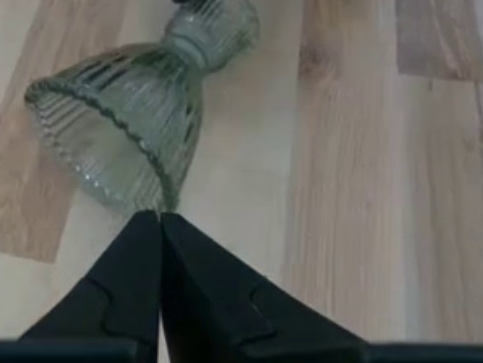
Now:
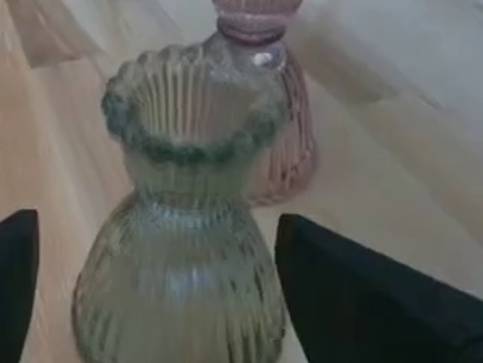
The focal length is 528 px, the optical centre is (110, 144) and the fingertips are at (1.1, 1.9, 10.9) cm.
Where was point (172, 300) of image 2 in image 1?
out of view
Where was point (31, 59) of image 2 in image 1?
[403, 58]
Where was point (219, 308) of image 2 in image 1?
out of view
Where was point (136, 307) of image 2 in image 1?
out of view
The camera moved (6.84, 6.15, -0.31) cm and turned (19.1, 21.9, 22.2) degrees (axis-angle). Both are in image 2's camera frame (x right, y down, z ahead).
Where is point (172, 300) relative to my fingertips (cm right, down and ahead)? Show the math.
Same point in image 1: out of view, so can't triangulate
Depth: about 13.5 cm
Right of the camera = (x - centre x) * depth / focal length = (172 - 110) * 13.5 / 528 = 1.6 cm
Down from the camera = (y - centre y) * depth / focal length = (300 - 144) * 13.5 / 528 = 4.0 cm
From the fingertips = (right, down, depth) - fingertips = (1.6, 4.0, 13.5) - (1.1, 1.9, 10.9) = (0.5, 2.1, 2.6) cm
Is that point where the fingertips would close? no
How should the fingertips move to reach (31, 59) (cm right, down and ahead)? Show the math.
Same point in image 1: (403, 58)
Lens distortion: small
With the camera's turn undone = (403, 58) rotated by (-19.1, -21.9, -22.2) degrees = (162, 178)
Disparity in x = 162 - 31 = 131 px
Pixels from centre = 162 - 110 = 52 px
Depth = (focal length * move right - pixels from centre * move ahead) / disparity = (528 * 6.84 - 52 * (-0.31)) / 131 = (3611.52 - (-16.12)) / 131 = 3627.64 / 131 = 27.7 cm
Right of the camera = (x - centre x) * depth / focal length = (31 - 110) * 27.7 / 528 = -4.1 cm
Down from the camera = (y - centre y) * depth / focal length = (59 - 144) * 27.7 / 528 = -4.5 cm
From the fingertips = (right, down, depth) - fingertips = (-4.1, -4.5, 27.7) - (1.1, 1.9, 10.9) = (-5.2, -6.4, 16.8) cm
Is that point where the fingertips would close? no
